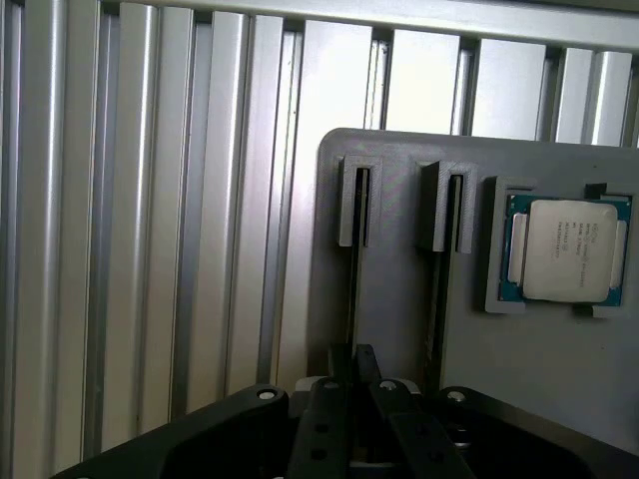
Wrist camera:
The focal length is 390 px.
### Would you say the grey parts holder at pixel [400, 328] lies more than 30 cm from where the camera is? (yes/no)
no

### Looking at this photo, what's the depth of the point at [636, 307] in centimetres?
That's 17.6 cm.

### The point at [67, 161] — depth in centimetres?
Roughly 17.4 cm.

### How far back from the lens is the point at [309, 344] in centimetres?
Maybe 17.7 cm.

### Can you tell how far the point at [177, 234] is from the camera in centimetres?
Depth: 17.7 cm.

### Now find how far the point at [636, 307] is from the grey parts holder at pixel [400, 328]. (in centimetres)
Looks like 10.8 cm.

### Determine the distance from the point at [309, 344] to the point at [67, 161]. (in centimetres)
Somewhere around 13.6 cm.

